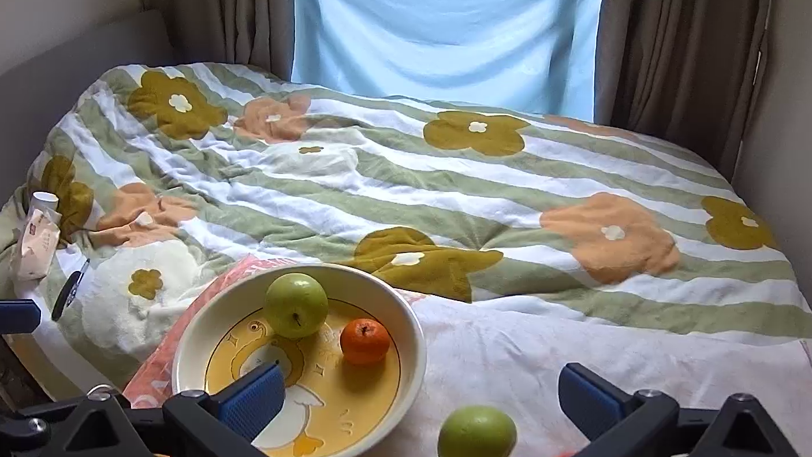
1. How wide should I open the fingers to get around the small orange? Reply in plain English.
The real-world width of the small orange is close to 4.1 centimeters.
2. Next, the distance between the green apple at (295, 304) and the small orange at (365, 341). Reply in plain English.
As the crow flies, the green apple to the small orange is 6.3 centimeters.
